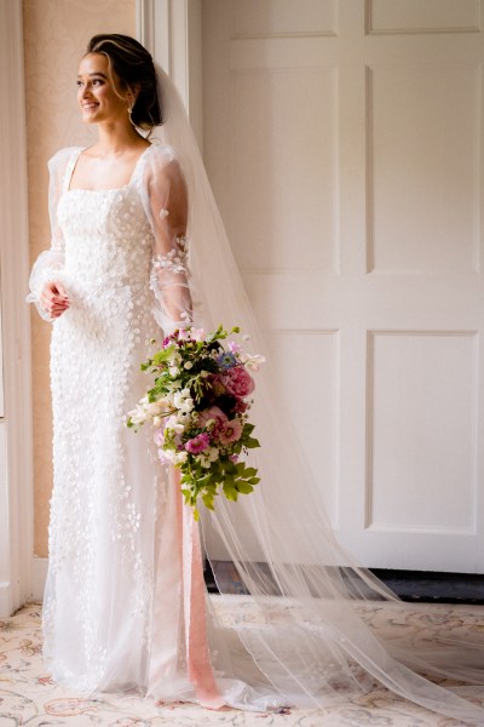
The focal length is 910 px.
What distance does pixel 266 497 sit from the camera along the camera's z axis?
2.79m

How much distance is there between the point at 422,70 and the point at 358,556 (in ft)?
6.63

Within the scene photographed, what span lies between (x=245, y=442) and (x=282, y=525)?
0.51m

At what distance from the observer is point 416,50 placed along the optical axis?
3.66 metres

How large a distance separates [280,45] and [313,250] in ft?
2.78

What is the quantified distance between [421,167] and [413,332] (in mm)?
673

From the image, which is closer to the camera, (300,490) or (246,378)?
(246,378)

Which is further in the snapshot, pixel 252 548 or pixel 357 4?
pixel 357 4

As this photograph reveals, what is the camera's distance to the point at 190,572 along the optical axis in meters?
2.65

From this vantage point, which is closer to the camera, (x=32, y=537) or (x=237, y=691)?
(x=237, y=691)

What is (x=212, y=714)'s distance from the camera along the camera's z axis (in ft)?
8.45

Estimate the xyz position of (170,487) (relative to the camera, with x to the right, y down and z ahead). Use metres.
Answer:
(-0.22, 0.37, 2.73)

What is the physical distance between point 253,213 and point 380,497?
51.5 inches

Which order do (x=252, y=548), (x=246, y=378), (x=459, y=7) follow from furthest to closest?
(x=459, y=7)
(x=252, y=548)
(x=246, y=378)

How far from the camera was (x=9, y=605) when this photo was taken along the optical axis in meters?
3.43

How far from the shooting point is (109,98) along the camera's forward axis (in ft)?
8.75

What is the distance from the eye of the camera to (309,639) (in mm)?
2758

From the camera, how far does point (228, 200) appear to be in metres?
3.84

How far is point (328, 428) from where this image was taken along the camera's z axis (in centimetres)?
386

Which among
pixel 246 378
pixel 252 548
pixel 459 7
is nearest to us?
pixel 246 378

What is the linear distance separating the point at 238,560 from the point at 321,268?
1.47 meters

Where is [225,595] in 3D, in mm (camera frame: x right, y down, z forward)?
(-50, 713, 2805)

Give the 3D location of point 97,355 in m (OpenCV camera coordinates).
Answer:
(-0.43, -0.02, 2.73)
